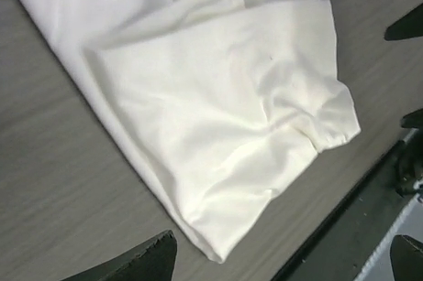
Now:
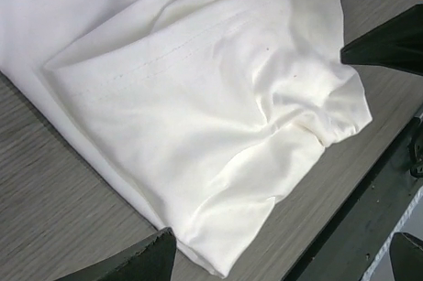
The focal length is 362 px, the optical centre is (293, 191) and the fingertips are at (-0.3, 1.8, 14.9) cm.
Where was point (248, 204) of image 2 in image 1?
[247, 194]
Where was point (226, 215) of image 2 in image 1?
[227, 202]
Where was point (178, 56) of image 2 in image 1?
[197, 53]
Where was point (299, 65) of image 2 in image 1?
[297, 76]
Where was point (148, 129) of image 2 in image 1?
[166, 112]
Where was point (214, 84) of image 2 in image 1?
[224, 82]
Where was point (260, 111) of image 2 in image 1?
[261, 110]
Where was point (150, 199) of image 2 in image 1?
[162, 176]
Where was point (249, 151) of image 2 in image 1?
[250, 145]
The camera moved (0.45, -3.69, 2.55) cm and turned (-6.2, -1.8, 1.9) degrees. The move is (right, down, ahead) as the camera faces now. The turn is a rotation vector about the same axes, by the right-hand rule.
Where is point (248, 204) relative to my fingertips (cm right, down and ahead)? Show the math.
Same point in image 1: (247, 194)
Lens distortion: small
Without the rotation = (247, 194) rotated by (6.2, 1.8, -1.9) degrees = (258, 156)
Disparity in y = 156 - 204 = -48 px
Pixels from centre = 156 - 191 = -35 px
Depth = (focal length * move down - pixels from centre * move ahead) / disparity = (362 * (-3.69) - (-35) * 2.55) / (-48) = (-1335.78 - (-89.25)) / (-48) = -1246.53 / (-48) = 26.0 cm
Right of the camera = (x - centre x) * depth / focal length = (248 - 293) * 26.0 / 362 = -3.2 cm
Down from the camera = (y - centre y) * depth / focal length = (204 - 191) * 26.0 / 362 = 0.9 cm
From the fingertips = (right, down, depth) - fingertips = (-3.2, 0.9, 26.0) - (-0.3, 1.8, 14.9) = (-2.9, -0.9, 11.1) cm
Between the fingers? no
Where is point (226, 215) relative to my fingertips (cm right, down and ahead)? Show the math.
Same point in image 1: (227, 202)
Lens distortion: small
Without the rotation = (227, 202) rotated by (6.2, 1.8, -1.9) degrees = (238, 165)
Disparity in y = 165 - 215 = -50 px
Pixels from centre = 165 - 191 = -26 px
Depth = (focal length * move down - pixels from centre * move ahead) / disparity = (362 * (-3.69) - (-26) * 2.55) / (-50) = (-1335.78 - (-66.3)) / (-50) = -1269.48 / (-50) = 25.4 cm
Right of the camera = (x - centre x) * depth / focal length = (226 - 293) * 25.4 / 362 = -4.7 cm
Down from the camera = (y - centre y) * depth / focal length = (215 - 191) * 25.4 / 362 = 1.7 cm
From the fingertips = (right, down, depth) - fingertips = (-4.7, 1.7, 25.4) - (-0.3, 1.8, 14.9) = (-4.4, -0.1, 10.5) cm
Between the fingers? no
